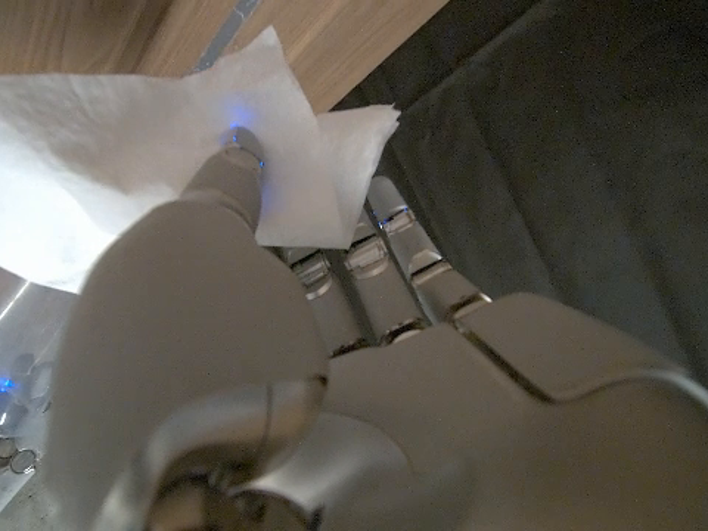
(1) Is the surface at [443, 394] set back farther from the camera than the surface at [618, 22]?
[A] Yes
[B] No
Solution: B
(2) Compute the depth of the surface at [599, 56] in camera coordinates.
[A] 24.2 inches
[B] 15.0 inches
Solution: B
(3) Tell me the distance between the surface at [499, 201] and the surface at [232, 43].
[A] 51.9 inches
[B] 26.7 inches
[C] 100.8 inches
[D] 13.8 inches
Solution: D
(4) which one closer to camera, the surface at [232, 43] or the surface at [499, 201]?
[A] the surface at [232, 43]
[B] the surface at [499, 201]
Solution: A
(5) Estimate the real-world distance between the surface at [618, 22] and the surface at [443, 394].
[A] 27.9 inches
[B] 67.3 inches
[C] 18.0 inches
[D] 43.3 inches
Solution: C
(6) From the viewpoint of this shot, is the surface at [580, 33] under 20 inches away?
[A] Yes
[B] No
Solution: A
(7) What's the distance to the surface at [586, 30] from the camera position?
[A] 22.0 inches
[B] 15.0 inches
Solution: B
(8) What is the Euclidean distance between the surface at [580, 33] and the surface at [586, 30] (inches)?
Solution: 0.2 inches
